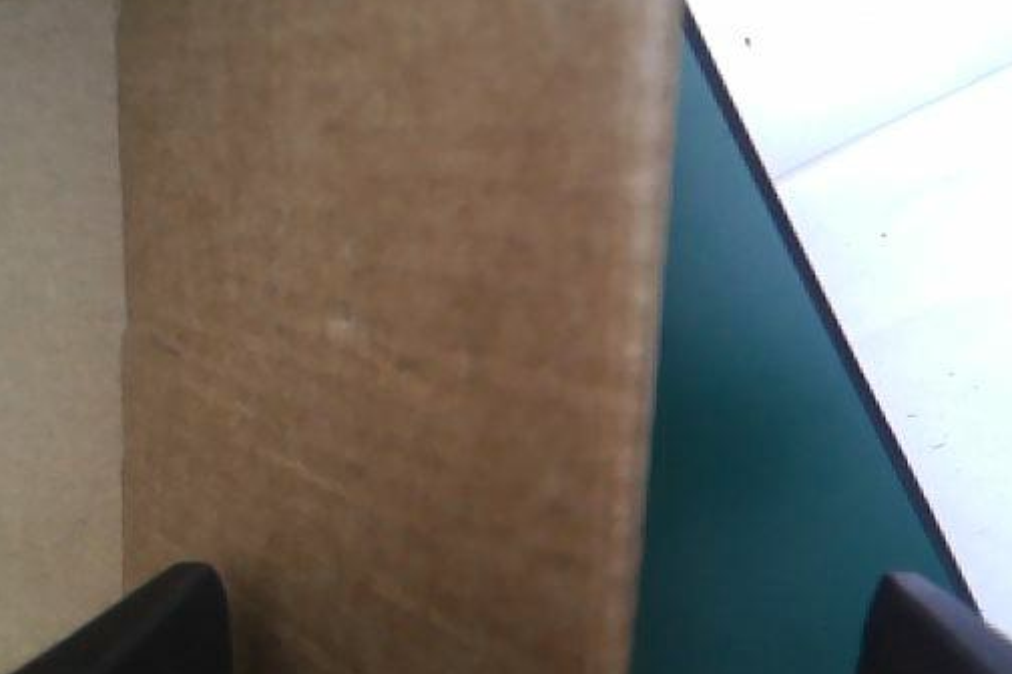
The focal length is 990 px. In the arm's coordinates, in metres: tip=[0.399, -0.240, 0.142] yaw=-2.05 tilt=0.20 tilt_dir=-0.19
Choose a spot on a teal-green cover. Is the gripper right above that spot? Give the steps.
Teal-green cover: at (782, 510)
Spot straight below the gripper: (562, 482)
Gap right in the picture ≈ 0.043 m
Gap up in the picture ≈ -0.004 m
Picture right, in the arm's axes = (cos(yaw), sin(yaw)) = (cos(-2.05), sin(-2.05)) = (-0.461, -0.887)
Picture up, in the arm's axes = (-sin(yaw), cos(yaw)) = (0.887, -0.461)
Move = gap right × picture right + gap up × picture up = 0.043 × (-0.461, -0.887) + (-0.004) × (0.887, -0.461) = (-0.023, -0.036) m
Target = tip + move = (0.399, -0.240) + (-0.023, -0.036) = (0.376, -0.276) m
Length of the move = √((-0.023)² + (-0.036)²) = 0.043 m
Lined up (within 0.02 m)? 0.043 ≥ 0.02, so no
